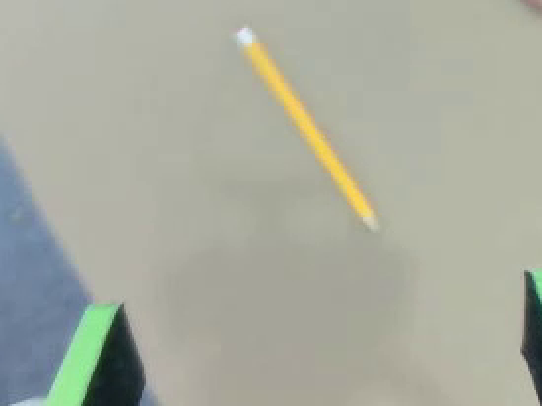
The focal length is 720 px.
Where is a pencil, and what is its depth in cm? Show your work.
Position in the image: (251, 46)
Opposite edges: (241, 31), (376, 229)
Apparent span = sqrt((376 - 241)^2 + (229 - 31)^2) = 240 px
Real span: about 17.7 cm
Distance = focal length * real span / apparent span = 720 * 17.7 / 240 = 53.1 cm
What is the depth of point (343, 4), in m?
0.536
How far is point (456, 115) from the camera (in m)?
0.519
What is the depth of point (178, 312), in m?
0.505
